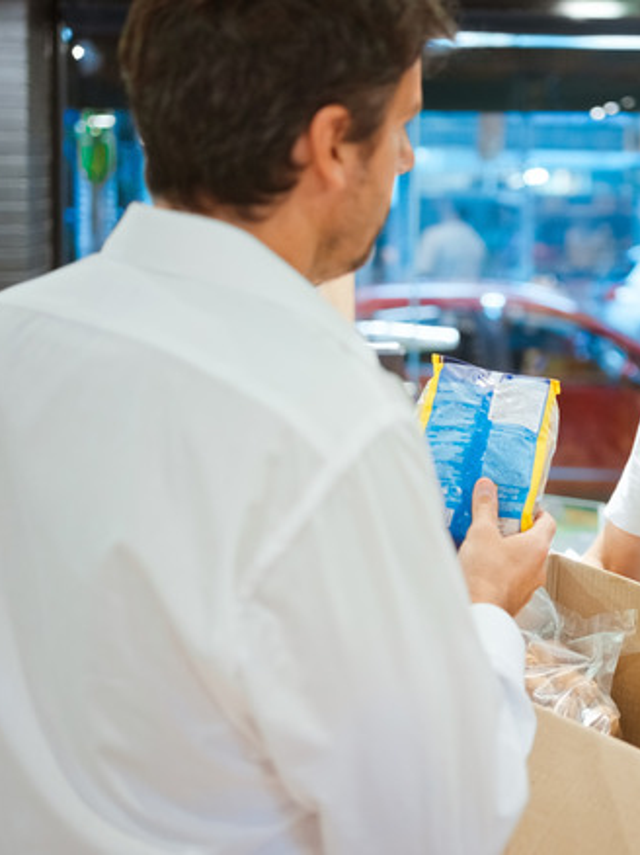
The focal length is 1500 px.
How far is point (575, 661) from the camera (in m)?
1.608
